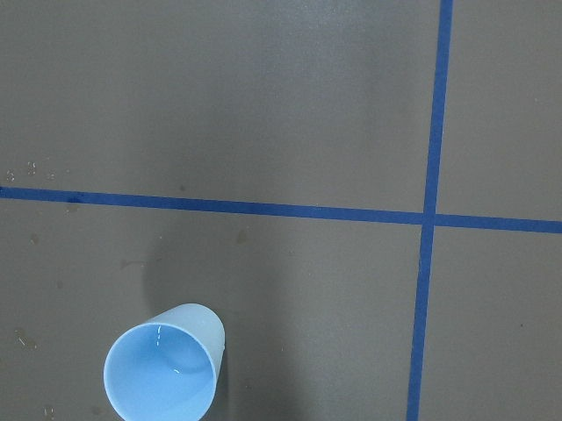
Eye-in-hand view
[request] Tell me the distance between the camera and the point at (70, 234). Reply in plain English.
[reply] The distance from the camera to the point at (70, 234) is 353 millimeters.
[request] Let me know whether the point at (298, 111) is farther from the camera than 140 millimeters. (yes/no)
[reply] yes
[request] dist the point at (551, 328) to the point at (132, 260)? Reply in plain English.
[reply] distance from the point at (551, 328) to the point at (132, 260) is roughly 357 millimeters
